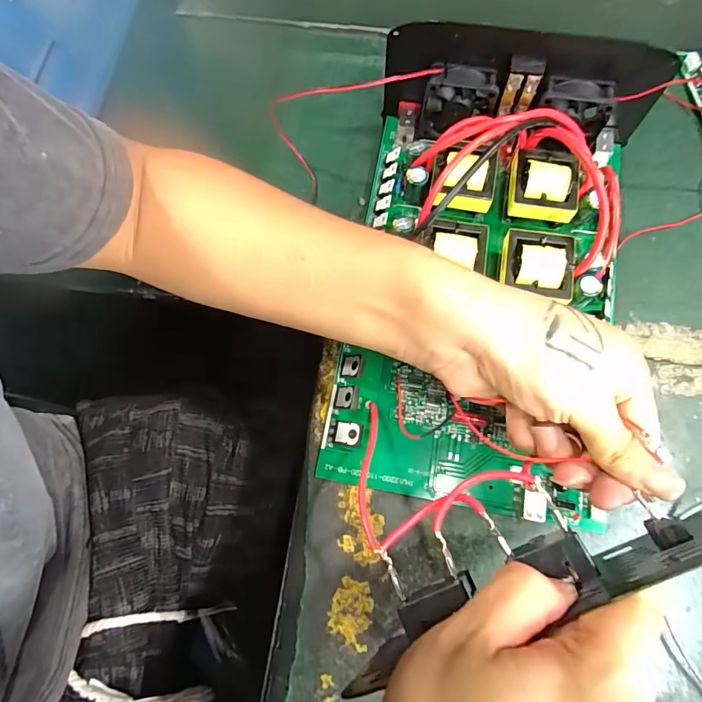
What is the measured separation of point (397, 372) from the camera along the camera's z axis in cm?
30.7

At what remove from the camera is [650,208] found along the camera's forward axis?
0.345 m

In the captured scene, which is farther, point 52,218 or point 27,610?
point 27,610

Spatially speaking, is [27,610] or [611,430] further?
[27,610]

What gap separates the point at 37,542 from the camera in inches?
10.01

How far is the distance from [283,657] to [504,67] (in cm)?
40.7

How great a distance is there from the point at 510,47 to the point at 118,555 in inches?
18.55

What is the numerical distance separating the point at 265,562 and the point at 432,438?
0.233 metres

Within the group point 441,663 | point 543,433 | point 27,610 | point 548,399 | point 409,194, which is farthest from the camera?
point 409,194

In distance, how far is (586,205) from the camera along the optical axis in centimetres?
31.2

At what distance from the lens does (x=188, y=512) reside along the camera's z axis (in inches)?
15.58

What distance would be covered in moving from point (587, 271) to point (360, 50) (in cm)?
28.8

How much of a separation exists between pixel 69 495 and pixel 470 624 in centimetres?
35.5

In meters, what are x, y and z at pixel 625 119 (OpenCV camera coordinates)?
(0.204, -0.172, 0.329)

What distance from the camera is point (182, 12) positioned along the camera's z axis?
43.0 centimetres

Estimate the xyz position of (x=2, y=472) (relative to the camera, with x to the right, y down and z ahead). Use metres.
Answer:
(-0.178, 0.062, 0.226)

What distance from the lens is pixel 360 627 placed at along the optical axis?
26.9 cm

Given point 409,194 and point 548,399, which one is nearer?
point 548,399

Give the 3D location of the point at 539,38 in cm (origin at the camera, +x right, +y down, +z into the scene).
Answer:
(12.1, -20.1, 28.5)

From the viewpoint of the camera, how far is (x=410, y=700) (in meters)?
0.150

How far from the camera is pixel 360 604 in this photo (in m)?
0.273

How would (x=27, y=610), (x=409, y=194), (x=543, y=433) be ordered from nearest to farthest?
1. (x=543, y=433)
2. (x=27, y=610)
3. (x=409, y=194)

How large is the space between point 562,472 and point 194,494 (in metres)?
0.308
